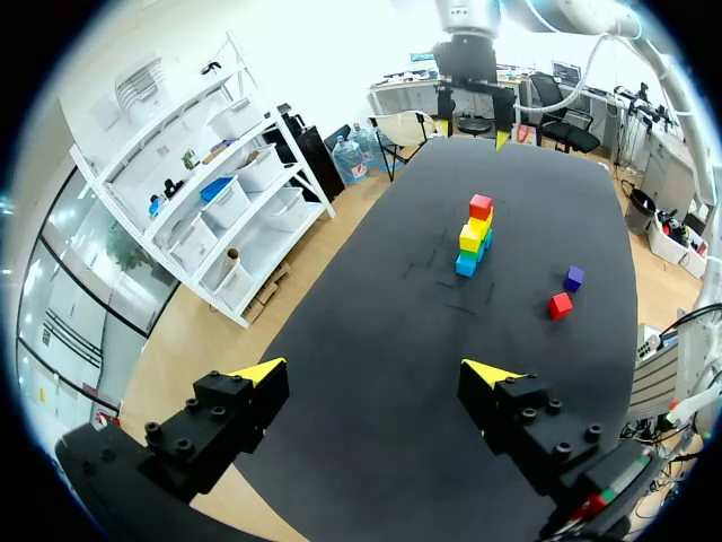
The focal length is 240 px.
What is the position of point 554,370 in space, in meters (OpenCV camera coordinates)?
(0.277, 0.144, 0.261)

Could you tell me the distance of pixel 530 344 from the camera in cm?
30.0

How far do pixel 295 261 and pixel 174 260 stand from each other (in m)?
0.920

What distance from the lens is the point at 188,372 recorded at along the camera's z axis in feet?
4.627

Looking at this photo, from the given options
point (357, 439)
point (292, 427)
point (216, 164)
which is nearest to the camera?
point (357, 439)

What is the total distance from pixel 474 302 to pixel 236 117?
148.7 centimetres

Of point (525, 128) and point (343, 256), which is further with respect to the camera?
point (525, 128)

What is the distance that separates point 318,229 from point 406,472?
72.03 inches

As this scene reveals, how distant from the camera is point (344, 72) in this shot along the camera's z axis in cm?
184.8

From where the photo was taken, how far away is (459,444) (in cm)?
25.5

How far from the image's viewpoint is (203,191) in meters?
1.206

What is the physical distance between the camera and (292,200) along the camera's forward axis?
157.7cm

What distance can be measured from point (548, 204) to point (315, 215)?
5.329 feet

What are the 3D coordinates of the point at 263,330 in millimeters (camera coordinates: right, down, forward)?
(-733, 366, 1459)

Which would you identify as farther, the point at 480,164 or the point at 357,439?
the point at 480,164

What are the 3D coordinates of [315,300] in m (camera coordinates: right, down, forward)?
(-0.119, 0.052, 0.489)

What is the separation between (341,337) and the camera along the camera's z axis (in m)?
0.421

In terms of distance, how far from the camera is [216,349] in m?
1.474

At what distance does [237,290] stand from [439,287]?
142.4cm

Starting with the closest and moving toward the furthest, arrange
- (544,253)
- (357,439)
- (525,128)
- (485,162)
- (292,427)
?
(357,439) < (292,427) < (544,253) < (485,162) < (525,128)

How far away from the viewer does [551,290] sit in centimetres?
33.3

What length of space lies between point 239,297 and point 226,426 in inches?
64.24

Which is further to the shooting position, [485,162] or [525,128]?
[525,128]
